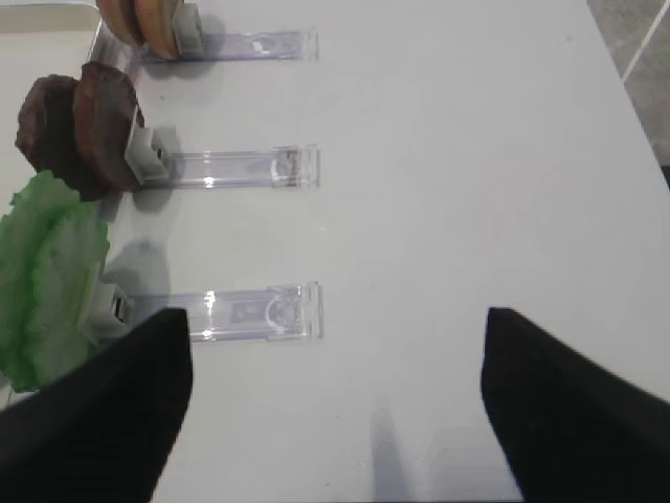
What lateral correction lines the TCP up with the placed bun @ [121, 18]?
6.7 inches left
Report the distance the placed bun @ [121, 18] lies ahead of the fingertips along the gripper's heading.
Approx. 13.5 inches
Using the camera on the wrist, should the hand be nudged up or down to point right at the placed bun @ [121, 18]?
Up
